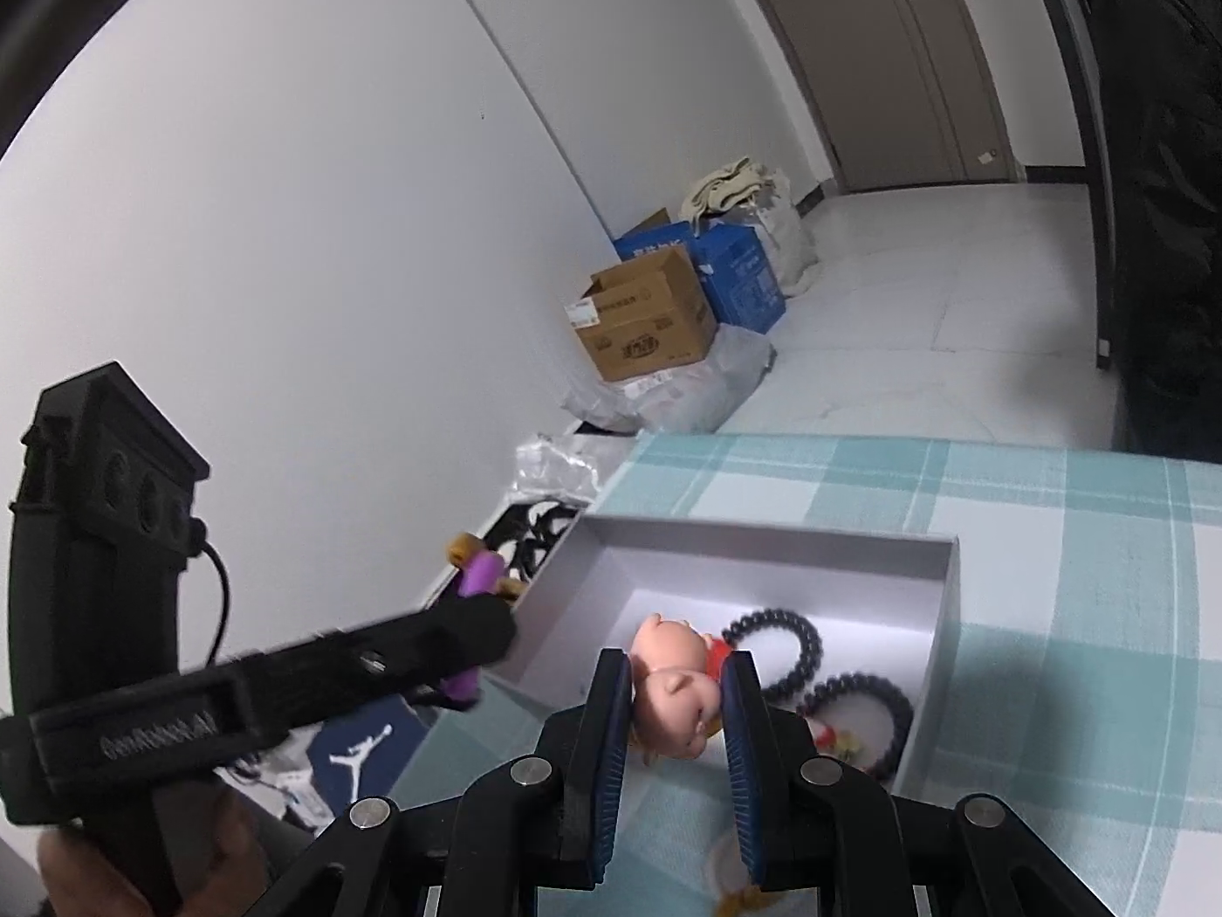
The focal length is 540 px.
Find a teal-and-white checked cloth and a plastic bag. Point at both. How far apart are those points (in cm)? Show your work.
Teal-and-white checked cloth: pixel (1088, 743), depth: about 14.6 cm
Plastic bag: pixel (680, 400), depth: about 108.5 cm
Gap in the image plane: about 37.3 cm
Depth gap = 108.5 - 14.6 = 93.9 cm
Total distance = sqrt(gap in the image plane^2 + depth gap^2) = sqrt(37.3^2 + 93.9^2) = 101.0 cm
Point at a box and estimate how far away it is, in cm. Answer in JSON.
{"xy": [641, 317], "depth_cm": 108.7}
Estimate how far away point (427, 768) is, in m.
0.273
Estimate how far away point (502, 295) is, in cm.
106.9
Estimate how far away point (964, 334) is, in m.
1.040
